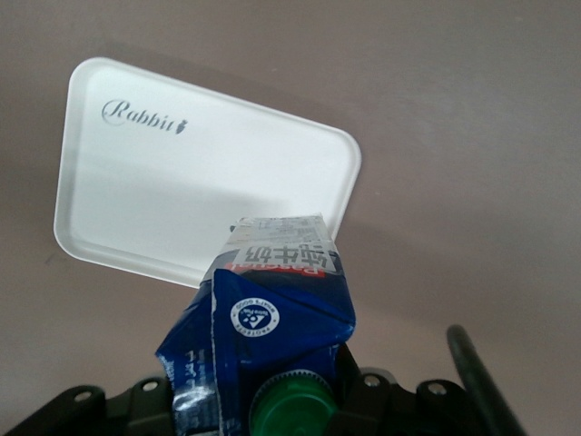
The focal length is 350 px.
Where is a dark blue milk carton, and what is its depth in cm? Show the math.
Pixel: (269, 318)
Opposite edges: (157, 351), (351, 302)
Size in the image = √((351 − 157)² + (351 − 302)²) = 200 px
Actual size ≈ 7.5 cm
Depth = focal length × actual size ÷ size in the image = 350 × 7.5 ÷ 200 = 13.1 cm
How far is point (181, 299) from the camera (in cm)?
42.7
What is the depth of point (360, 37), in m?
0.35
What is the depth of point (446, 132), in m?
0.38
